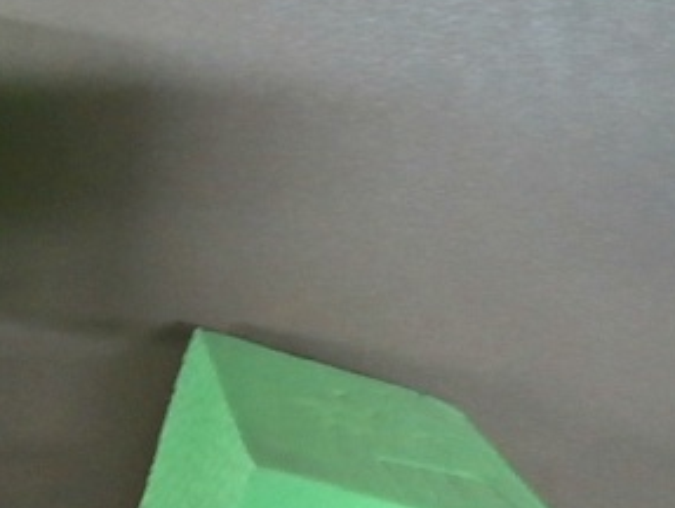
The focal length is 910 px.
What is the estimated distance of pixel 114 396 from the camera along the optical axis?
19.1cm

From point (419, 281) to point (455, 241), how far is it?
1.1cm

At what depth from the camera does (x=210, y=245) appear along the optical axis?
186 mm

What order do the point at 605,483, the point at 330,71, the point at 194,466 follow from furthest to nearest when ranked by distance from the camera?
the point at 605,483 > the point at 330,71 > the point at 194,466

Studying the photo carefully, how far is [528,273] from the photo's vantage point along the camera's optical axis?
0.192 m

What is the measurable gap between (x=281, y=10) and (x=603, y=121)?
6.8cm

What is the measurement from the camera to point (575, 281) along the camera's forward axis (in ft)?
0.634

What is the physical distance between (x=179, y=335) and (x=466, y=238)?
63 millimetres

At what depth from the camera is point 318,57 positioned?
7.07 inches

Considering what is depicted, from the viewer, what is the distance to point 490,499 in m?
0.155

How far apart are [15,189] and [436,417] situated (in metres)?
0.097

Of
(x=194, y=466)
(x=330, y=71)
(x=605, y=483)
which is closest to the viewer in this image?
(x=194, y=466)

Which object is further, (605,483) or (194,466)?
(605,483)

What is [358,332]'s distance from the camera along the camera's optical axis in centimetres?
19.2

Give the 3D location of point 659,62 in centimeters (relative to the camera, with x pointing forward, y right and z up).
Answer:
(18.5, 6.3, 3.8)

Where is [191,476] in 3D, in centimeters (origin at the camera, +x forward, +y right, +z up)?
(15.9, -2.6, -3.9)

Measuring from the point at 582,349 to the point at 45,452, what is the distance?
11.7cm

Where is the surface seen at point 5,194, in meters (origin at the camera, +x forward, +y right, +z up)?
(0.181, -0.068, 0.012)

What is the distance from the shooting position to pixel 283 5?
177 mm

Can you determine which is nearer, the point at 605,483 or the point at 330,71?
the point at 330,71

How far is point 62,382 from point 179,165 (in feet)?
0.174

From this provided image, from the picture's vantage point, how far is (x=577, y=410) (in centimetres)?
19.9

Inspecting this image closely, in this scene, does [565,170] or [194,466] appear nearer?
[194,466]
